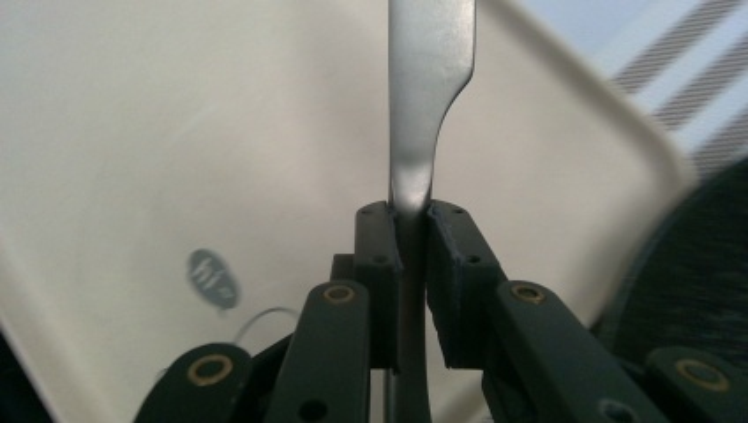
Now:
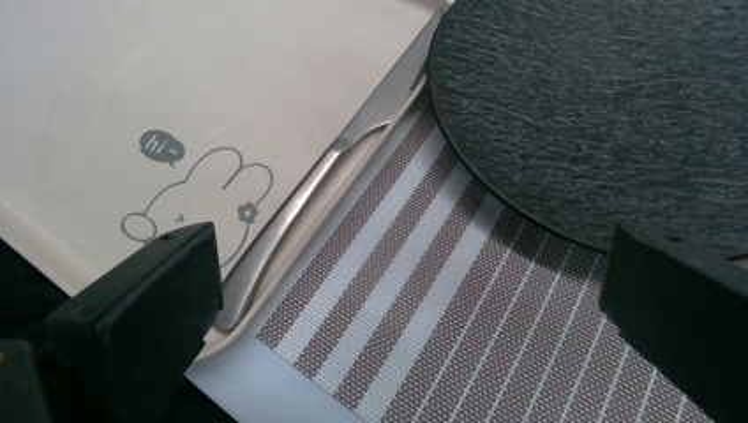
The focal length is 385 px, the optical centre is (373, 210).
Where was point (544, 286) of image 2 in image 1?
out of view
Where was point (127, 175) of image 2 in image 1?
[170, 309]
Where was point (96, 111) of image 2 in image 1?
[145, 196]
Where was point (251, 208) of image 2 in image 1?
hidden
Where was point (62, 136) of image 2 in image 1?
[106, 223]
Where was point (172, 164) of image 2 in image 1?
[222, 312]
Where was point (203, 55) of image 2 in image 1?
[284, 141]
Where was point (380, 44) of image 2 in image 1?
[540, 200]
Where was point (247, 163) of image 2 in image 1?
hidden
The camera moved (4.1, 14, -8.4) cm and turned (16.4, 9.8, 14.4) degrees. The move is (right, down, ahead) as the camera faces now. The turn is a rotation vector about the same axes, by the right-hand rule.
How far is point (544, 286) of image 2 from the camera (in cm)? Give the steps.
Same point in image 1: out of view, so can't triangulate
Estimated depth: about 18.6 cm
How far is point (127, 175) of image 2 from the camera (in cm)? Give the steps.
Same point in image 1: (170, 309)
Lens distortion: small
Corrected for the turn = (170, 309) rotated by (-16.4, -9.8, -14.4) degrees = (92, 536)
Shift in y = 536 - 175 = 361 px
Pixels from centre = 536 - 210 = 326 px
Depth = (focal length * move down - pixels from centre * move ahead) / shift = (385 * 14 - 326 * (-8.4)) / 361 = (5390 - (-2738.4)) / 361 = 8128.4 / 361 = 22.5 cm
